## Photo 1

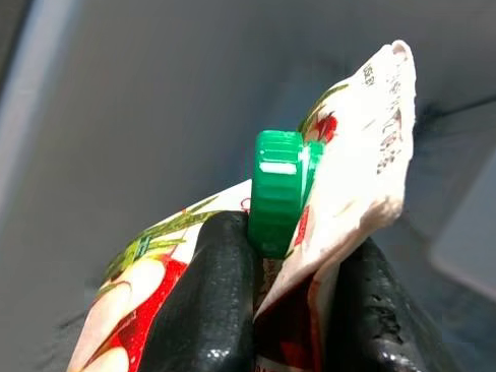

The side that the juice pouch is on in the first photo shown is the left.
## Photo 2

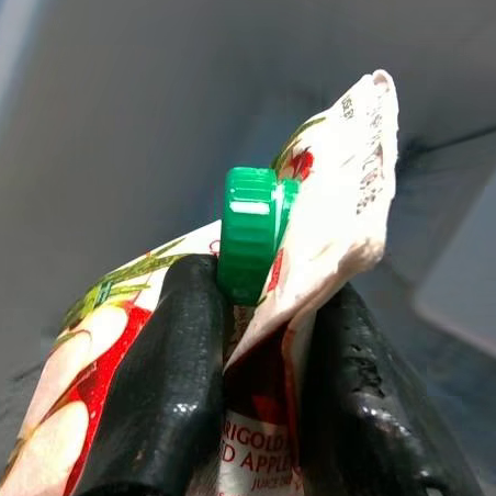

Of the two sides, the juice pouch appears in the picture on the left.
